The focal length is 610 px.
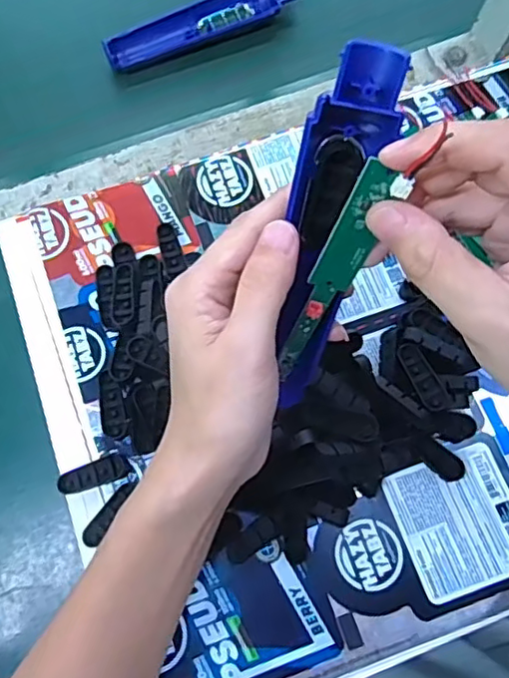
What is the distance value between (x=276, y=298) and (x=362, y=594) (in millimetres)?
234

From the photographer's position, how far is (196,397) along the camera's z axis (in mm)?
263

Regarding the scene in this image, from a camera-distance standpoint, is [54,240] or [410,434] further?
[54,240]

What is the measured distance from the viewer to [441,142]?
0.209 meters

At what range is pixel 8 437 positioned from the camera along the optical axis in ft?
1.398

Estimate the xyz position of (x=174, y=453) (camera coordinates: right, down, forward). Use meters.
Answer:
(-0.037, 0.051, 0.276)

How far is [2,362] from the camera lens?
43.9 centimetres

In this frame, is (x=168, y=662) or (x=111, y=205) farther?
(x=111, y=205)

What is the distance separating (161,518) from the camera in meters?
0.279

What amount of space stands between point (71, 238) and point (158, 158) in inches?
3.94

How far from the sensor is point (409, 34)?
1.866 ft

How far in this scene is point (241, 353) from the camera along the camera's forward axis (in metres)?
0.256

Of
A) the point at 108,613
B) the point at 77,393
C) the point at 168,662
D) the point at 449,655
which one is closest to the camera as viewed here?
the point at 108,613

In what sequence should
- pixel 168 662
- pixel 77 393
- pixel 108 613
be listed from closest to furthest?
pixel 108 613, pixel 168 662, pixel 77 393

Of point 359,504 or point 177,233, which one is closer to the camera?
point 359,504

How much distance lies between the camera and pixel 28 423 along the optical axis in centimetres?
42.8

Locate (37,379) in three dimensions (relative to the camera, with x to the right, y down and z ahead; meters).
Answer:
(-0.157, 0.028, 0.436)

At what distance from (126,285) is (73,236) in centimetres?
6.3

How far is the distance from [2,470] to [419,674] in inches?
13.31

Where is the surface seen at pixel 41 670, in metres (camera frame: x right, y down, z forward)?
(-0.101, 0.157, 0.292)

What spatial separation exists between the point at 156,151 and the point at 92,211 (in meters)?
0.078

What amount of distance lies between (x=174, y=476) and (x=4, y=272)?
10.33 inches

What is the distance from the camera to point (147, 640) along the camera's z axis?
305 mm
